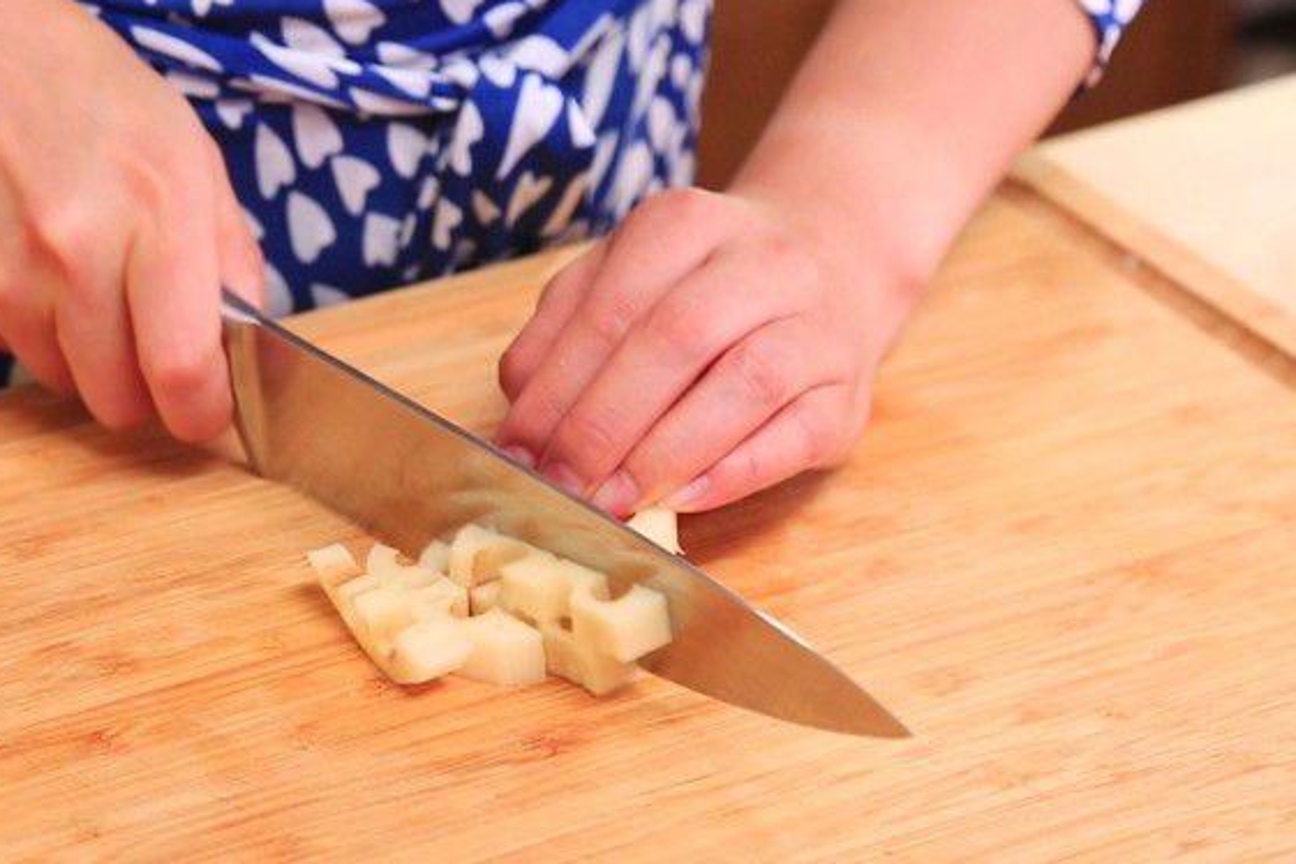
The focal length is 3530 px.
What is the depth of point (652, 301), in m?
0.885
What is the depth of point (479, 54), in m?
0.974
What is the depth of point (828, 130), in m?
0.938
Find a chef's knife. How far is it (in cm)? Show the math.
Location: (518, 502)
Endpoints: (227, 349), (906, 733)
Apparent size = sqrt((906 - 227)^2 + (733 - 349)^2) = 780 px
Actual size ≈ 19.0 cm
Distance = focal length * actual size / apparent size = 3530 * 19.0 / 780 = 86.0 cm
